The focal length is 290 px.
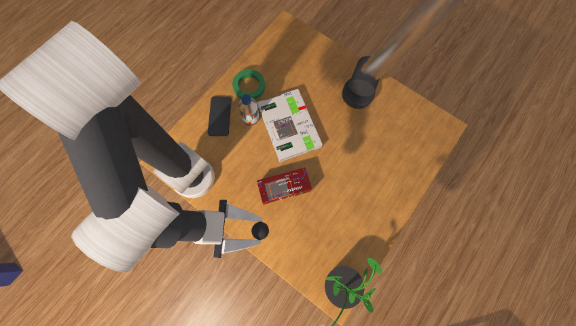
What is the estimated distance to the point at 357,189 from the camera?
95.1 cm

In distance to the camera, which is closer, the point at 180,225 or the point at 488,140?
the point at 180,225

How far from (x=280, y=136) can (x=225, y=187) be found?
247 mm

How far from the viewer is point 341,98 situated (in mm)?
1044

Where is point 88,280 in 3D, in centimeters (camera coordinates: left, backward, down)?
(118.3, -172.4, 69.9)

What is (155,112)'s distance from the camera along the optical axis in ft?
6.693

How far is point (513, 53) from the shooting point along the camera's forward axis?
222.8 centimetres

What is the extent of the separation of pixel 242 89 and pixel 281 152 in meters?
0.284

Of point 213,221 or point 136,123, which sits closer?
point 136,123

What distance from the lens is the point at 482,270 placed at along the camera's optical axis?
1778 mm

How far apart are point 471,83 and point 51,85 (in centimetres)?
249.1

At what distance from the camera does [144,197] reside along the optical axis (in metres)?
0.421

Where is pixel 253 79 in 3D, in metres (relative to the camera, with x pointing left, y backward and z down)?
(0.125, -1.060, -0.304)

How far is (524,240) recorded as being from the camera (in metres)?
1.834

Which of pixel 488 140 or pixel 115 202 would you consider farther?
pixel 488 140

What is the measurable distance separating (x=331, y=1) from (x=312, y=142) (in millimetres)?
1871

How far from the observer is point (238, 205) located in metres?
0.930
